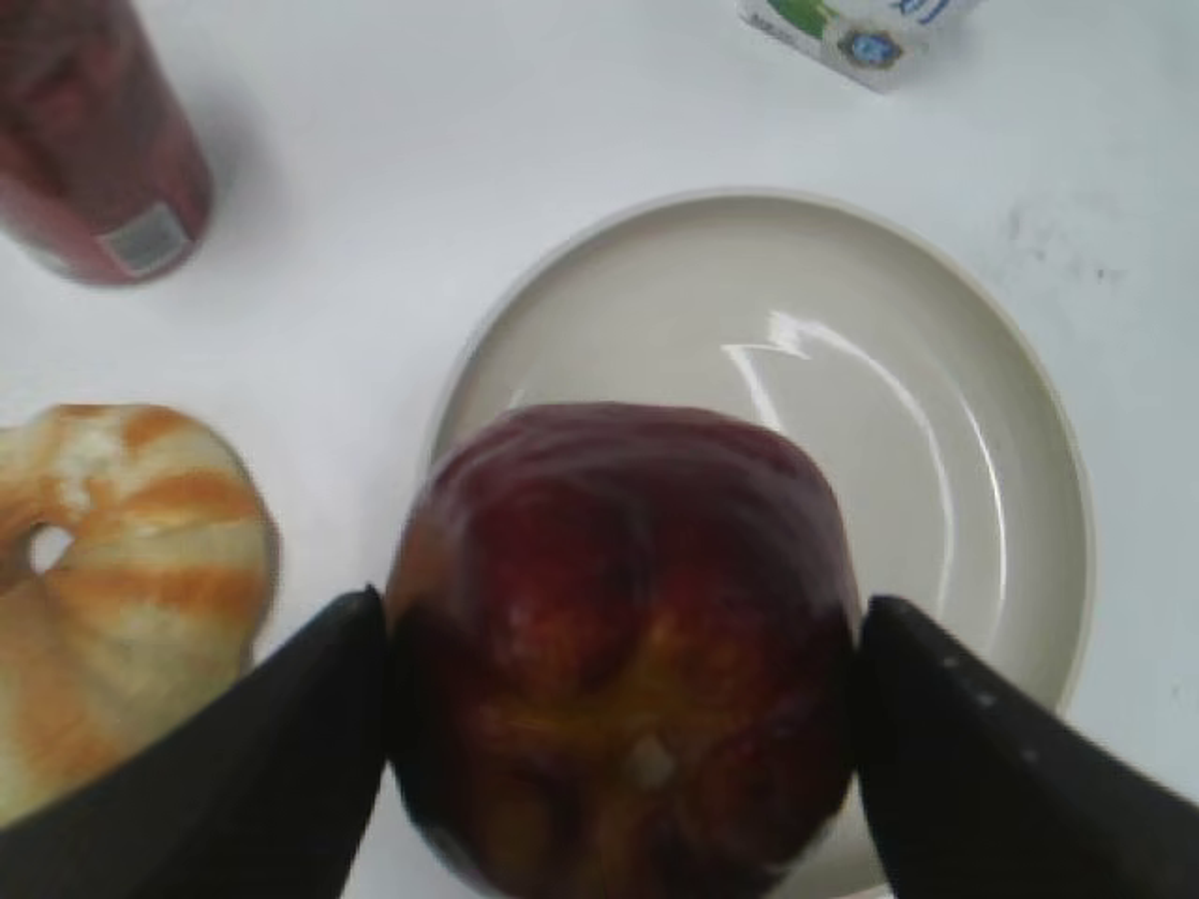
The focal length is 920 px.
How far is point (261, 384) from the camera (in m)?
0.266
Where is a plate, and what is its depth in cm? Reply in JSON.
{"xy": [900, 431], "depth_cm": 30.0}
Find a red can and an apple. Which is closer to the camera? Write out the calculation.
Red can: pixel (85, 141), depth ≈ 19.6 cm
Apple: pixel (621, 618), depth ≈ 9.3 cm
Compare the depths: 9.3 < 19.6
Closer to the camera: apple
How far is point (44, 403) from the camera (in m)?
0.253
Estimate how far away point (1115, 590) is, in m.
0.309
